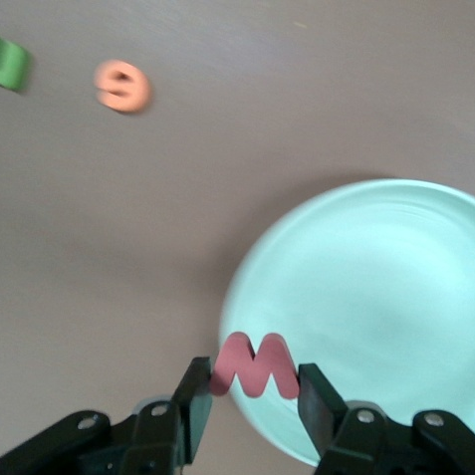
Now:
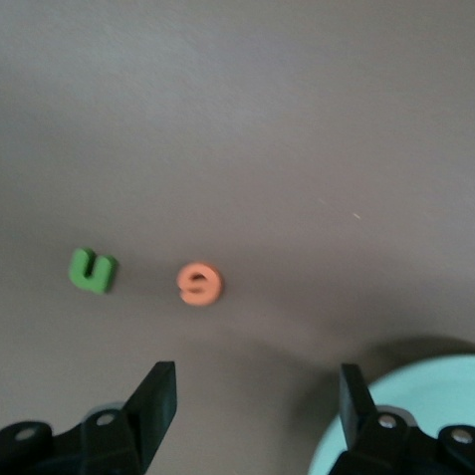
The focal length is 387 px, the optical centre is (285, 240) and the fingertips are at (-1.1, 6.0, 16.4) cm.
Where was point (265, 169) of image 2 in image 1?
out of view
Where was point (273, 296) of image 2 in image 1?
[205, 108]
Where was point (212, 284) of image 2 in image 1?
[138, 87]
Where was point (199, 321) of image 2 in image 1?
[123, 128]
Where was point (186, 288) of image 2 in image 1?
[107, 88]
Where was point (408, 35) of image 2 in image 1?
out of view
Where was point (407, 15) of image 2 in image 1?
out of view
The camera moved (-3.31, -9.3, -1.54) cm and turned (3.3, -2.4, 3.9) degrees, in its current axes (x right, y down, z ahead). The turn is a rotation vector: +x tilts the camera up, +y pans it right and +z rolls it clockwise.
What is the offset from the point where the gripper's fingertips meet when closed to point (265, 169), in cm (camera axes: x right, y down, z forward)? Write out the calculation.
Same point in image 1: out of view, so can't triangulate
Depth ≈ 23.6 cm
Right of the camera = (x − centre x) × depth / focal length = (265 − 285) × 23.6 / 387 = -1.2 cm
Down from the camera = (y − centre y) × depth / focal length = (169 − 240) × 23.6 / 387 = -4.3 cm
Offset = (right, down, depth) − fingertips = (-1.2, -4.3, 23.6) − (-1.1, 6.0, 16.4) = (-0.1, -10.3, 7.2) cm
If I closed now, would that point be between the fingertips? no
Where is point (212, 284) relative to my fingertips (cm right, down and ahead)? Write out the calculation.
Same point in image 1: (138, 87)
Lens distortion: small
With the camera's turn undone = (138, 87) rotated by (-3.3, 2.4, -3.9) degrees = (150, 124)
Disparity in y = 124 − 284 = -160 px
Pixels from centre = 124 − 240 = -116 px
Depth = (focal length × move down − pixels from centre × move ahead) / disparity = (387 × (-9.3) − (-116) × (-1.54)) / (-160) = (-3599.1 − 178.64) / (-160) = -3777.74 / (-160) = 23.6 cm
Right of the camera = (x − centre x) × depth / focal length = (212 − 285) × 23.6 / 387 = -4.5 cm
Down from the camera = (y − centre y) × depth / focal length = (284 − 240) × 23.6 / 387 = 2.7 cm
Offset = (right, down, depth) − fingertips = (-4.5, 2.7, 23.6) − (-1.1, 6.0, 16.4) = (-3.4, -3.3, 7.2) cm
If I closed now, would that point be between the fingertips? no
